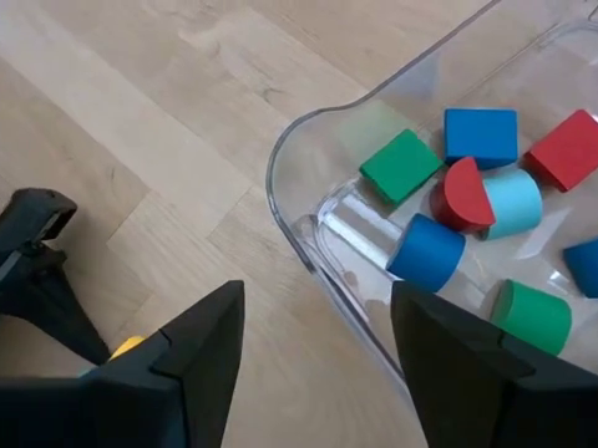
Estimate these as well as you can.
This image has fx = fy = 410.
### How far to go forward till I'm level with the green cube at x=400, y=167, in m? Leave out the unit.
0.129

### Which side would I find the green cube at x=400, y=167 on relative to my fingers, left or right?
right

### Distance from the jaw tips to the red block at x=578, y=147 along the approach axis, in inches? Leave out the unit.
4.9

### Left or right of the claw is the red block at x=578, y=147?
right

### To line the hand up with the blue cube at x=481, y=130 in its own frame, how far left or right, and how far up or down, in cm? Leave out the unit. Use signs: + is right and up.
(+10.0, +2.7)

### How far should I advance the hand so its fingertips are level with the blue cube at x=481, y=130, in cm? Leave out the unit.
13.4

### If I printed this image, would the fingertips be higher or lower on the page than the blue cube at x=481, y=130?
lower

